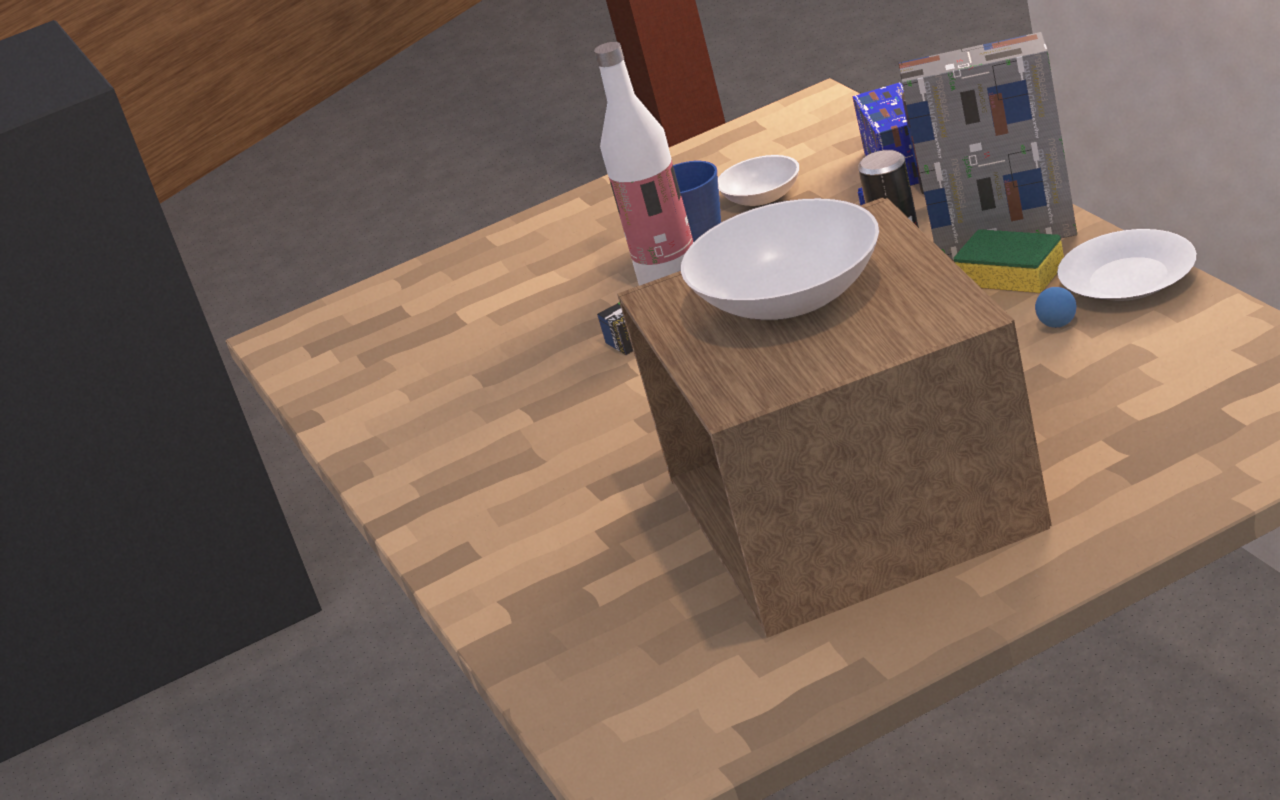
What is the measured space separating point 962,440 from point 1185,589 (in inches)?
52.75

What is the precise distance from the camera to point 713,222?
265.8cm

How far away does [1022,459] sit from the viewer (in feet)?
6.46

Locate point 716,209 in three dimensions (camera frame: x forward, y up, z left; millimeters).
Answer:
(2656, 231, -93)

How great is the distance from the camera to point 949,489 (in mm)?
1960

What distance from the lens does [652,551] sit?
2.14 metres

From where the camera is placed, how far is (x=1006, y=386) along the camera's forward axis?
192.8 cm

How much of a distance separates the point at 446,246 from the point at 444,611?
2.684 ft

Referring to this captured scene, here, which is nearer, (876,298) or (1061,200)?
(876,298)

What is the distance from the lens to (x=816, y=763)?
1.85m

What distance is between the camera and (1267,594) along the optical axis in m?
3.11

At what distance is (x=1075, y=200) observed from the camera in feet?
10.58

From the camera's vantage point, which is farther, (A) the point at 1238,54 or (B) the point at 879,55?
(B) the point at 879,55

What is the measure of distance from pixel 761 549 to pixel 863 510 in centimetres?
9.8

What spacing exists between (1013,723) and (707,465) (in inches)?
38.20

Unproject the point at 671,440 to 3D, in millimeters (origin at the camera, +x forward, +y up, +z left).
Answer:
(2208, -41, -32)

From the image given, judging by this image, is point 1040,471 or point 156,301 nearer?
point 1040,471
